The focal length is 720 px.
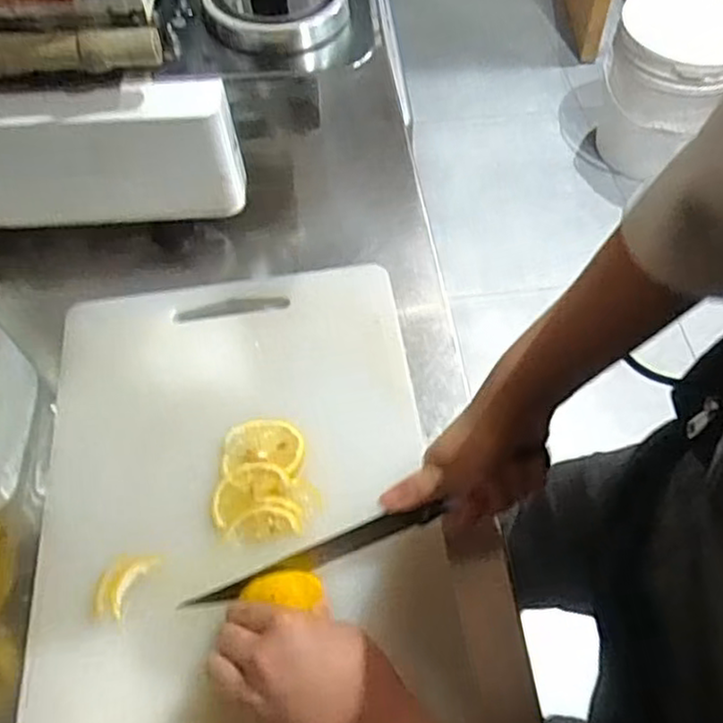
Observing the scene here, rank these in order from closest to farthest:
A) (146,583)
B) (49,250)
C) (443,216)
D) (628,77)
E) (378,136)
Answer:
(146,583), (49,250), (378,136), (628,77), (443,216)

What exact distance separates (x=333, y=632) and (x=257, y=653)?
44 millimetres

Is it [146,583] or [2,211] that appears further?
[2,211]

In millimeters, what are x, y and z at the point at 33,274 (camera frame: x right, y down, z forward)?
(-311, -86, 696)

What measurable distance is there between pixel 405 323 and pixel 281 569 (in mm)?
239

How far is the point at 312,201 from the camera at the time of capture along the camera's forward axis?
72.6 centimetres

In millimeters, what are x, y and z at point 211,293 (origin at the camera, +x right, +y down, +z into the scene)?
(-134, -64, 652)

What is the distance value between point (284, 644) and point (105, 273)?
1.420 ft

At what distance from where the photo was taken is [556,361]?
1.408 ft

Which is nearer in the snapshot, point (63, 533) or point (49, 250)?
point (63, 533)

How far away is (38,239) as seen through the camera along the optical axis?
2.258 ft

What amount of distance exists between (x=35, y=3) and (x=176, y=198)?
187 mm

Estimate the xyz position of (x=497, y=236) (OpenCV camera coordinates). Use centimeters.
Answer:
(37.1, -34.6, 191.5)

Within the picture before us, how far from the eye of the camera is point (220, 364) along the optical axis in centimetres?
61.8

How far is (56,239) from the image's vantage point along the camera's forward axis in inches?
27.27

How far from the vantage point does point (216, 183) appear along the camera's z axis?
0.626m

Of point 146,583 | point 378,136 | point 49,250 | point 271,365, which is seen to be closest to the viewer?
point 146,583

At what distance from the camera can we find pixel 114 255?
709 mm

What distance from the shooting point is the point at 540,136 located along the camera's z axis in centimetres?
220.8

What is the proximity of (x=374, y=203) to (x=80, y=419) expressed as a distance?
34.4 cm

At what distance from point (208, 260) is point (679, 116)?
152.6 cm

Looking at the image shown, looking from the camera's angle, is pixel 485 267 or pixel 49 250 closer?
pixel 49 250

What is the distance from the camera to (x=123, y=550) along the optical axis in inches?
20.83
